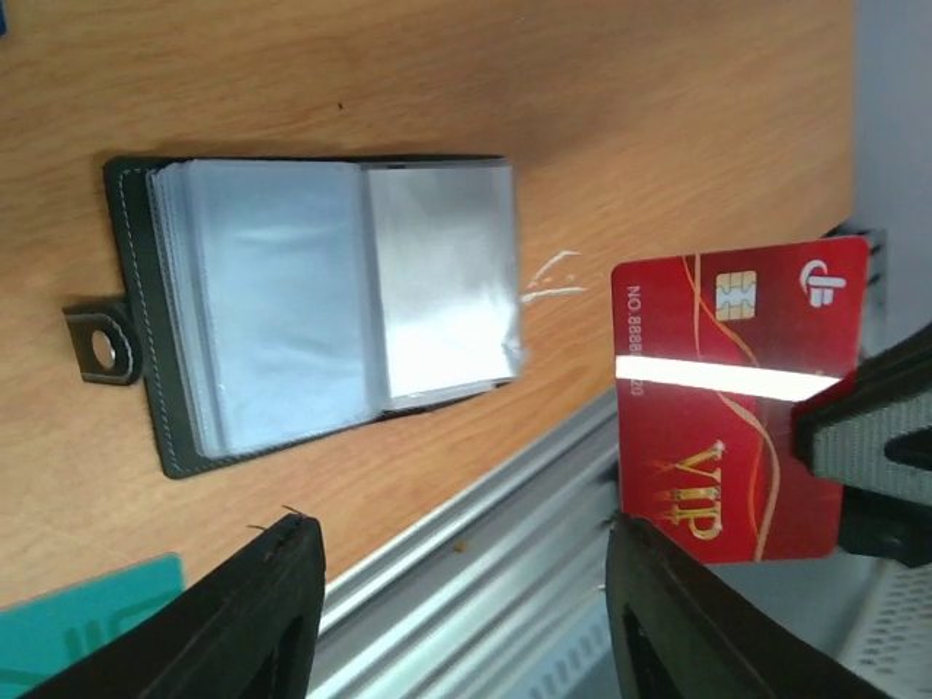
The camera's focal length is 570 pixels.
The teal card @ 50,632 is placed, relative to the card holder @ 312,299, to the left in this shot.
The red credit card @ 733,335 is, relative to the gripper in this image, on the right.
the depth move for the red credit card @ 733,335 to reach the card holder @ 312,299, relative to the camera, is farther
